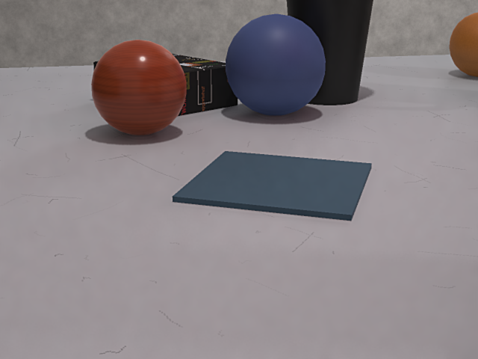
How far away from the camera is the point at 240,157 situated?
375 millimetres

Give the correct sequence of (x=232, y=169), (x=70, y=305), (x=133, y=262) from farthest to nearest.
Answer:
(x=232, y=169) → (x=133, y=262) → (x=70, y=305)

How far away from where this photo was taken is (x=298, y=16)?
0.506 m

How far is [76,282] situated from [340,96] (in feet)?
1.060

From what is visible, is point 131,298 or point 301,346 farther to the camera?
point 131,298

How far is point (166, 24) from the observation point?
3.069 metres

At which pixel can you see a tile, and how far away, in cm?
(279, 185), 33.1 cm

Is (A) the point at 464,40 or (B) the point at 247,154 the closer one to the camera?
(B) the point at 247,154

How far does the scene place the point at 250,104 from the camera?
46.8 centimetres

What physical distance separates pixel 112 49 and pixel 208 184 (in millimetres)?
126

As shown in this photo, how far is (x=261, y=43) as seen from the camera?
447 millimetres

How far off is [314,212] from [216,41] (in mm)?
2885

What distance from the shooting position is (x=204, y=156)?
38.6 cm

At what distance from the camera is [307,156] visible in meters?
0.388

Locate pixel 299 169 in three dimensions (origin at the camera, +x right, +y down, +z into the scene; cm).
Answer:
(3.0, -0.5, 35.5)

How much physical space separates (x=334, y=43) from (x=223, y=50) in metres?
2.672

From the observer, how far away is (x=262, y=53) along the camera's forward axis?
17.56 inches

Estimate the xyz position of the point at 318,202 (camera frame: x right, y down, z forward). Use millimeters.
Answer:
(35, 10, 308)
